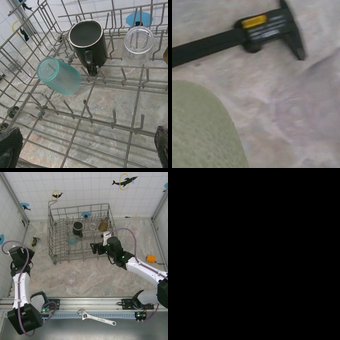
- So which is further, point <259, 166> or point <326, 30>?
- point <326, 30>
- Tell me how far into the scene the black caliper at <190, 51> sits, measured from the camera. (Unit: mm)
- ~285 millimeters
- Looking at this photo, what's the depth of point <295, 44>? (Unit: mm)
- ~356 millimeters
